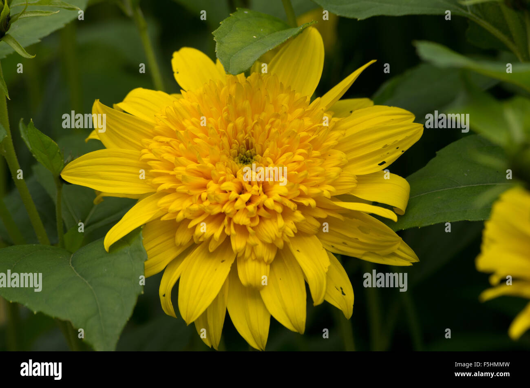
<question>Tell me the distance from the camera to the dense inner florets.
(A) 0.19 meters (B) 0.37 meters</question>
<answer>(A) 0.19 meters</answer>
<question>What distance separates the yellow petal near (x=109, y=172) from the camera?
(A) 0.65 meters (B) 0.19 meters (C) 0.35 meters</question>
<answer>(B) 0.19 meters</answer>
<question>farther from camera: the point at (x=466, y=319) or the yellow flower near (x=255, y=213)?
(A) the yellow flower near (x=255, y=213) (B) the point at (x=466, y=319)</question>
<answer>(B) the point at (x=466, y=319)</answer>
